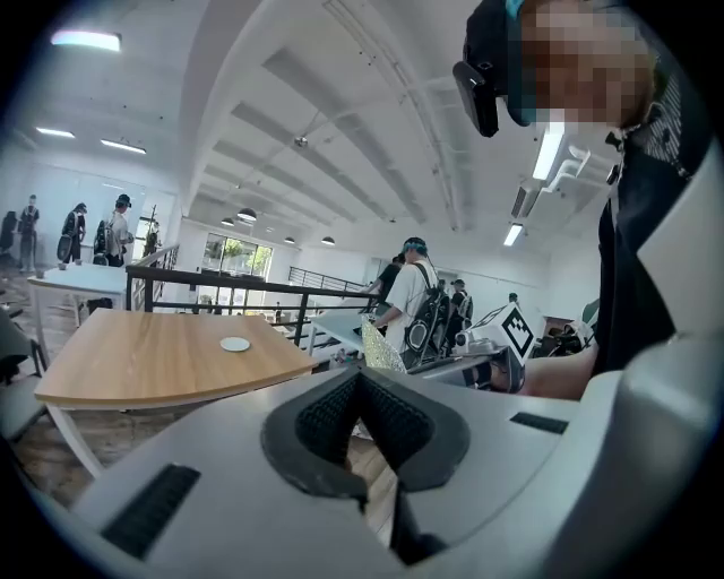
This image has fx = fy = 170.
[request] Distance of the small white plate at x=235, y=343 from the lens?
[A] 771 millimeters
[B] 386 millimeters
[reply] A
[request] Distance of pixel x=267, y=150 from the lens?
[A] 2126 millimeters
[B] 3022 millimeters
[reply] B
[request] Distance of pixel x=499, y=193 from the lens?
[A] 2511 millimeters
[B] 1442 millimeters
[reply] A
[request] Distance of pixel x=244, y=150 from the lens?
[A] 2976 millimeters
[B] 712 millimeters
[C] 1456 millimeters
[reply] A
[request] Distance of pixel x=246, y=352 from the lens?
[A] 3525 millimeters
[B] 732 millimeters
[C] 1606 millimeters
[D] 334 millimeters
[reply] B
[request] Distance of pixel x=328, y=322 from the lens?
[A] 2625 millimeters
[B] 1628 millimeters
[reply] B
